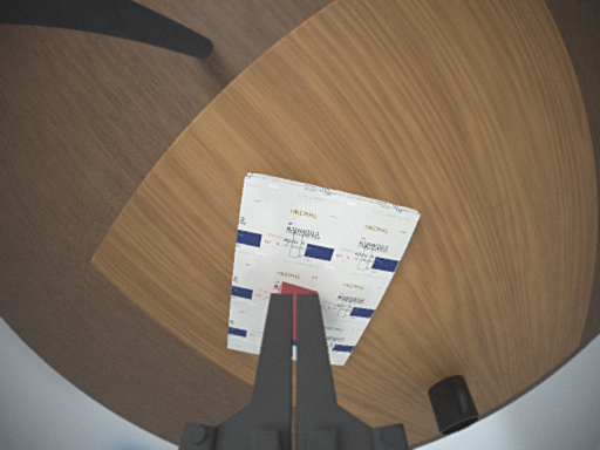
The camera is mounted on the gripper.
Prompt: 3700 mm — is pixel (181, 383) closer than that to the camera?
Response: Yes.

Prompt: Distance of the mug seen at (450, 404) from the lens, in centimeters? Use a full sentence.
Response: Relative to the camera, the mug seen at (450, 404) sits at a depth of 29.1 cm.

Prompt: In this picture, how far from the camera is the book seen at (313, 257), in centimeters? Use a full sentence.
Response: Measured from the camera, the book seen at (313, 257) is 21.6 cm away.

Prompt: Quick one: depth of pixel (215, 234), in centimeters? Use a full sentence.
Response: Pixel (215, 234) is at a depth of 22.0 cm.

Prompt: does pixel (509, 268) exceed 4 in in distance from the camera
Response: Yes.

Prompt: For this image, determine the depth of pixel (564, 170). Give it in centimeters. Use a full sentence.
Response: Relative to the camera, pixel (564, 170) sits at a depth of 18.0 cm.

